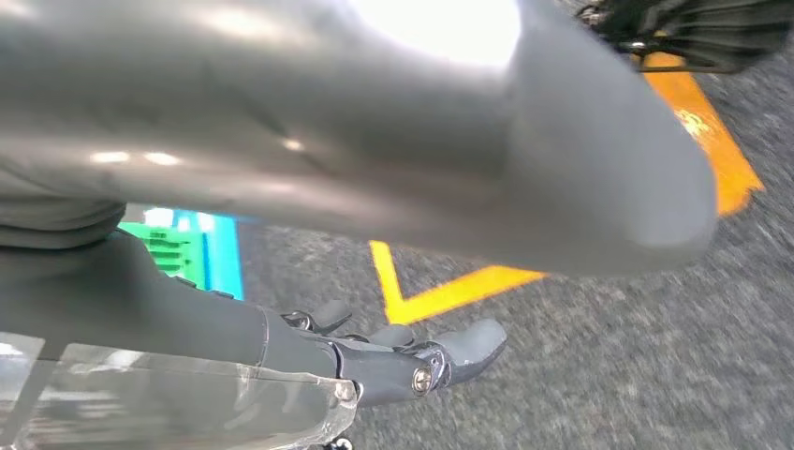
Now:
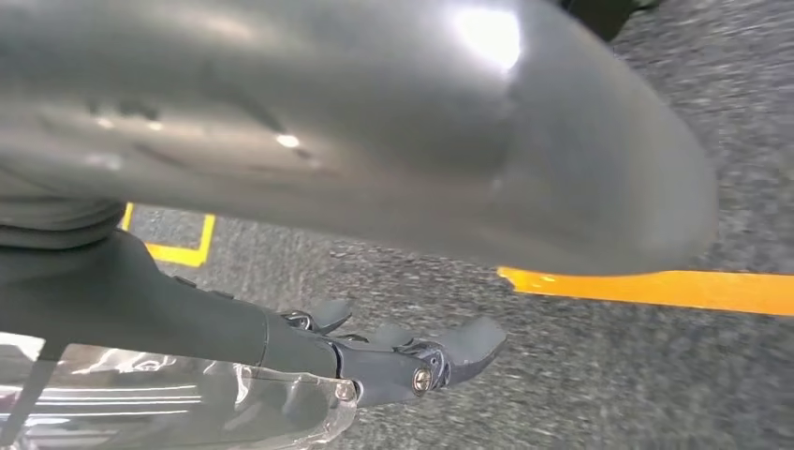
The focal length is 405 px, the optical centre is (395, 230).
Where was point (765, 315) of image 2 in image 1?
out of view
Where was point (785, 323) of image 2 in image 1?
out of view
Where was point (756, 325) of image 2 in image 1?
out of view
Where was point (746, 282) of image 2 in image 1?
out of view
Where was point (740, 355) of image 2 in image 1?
out of view
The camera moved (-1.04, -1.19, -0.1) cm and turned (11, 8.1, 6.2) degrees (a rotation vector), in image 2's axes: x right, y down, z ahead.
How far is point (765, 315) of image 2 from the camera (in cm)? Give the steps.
Match in image 1: out of view, so can't triangulate
Estimated depth ≈ 29.0 cm
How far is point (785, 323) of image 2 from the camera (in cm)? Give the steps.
Match in image 1: out of view, so can't triangulate
Estimated depth ≈ 28.3 cm
